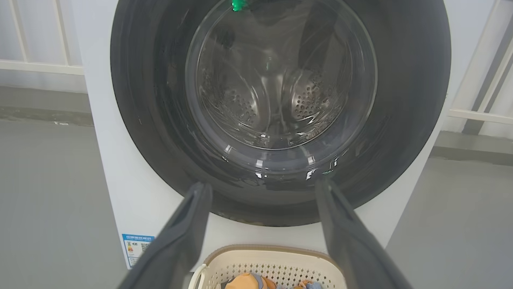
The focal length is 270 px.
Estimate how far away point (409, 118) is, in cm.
40.7
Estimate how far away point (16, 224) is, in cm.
68.5
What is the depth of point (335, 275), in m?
0.530
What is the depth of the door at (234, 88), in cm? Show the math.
Actual span ≈ 46.5 cm
Endpoints: (114, 88), (446, 88)
Apparent span = 446 − 114 = 332 px
Depth = focal length × actual span / apparent span = 270 × 46.5 / 332 = 37.8 cm
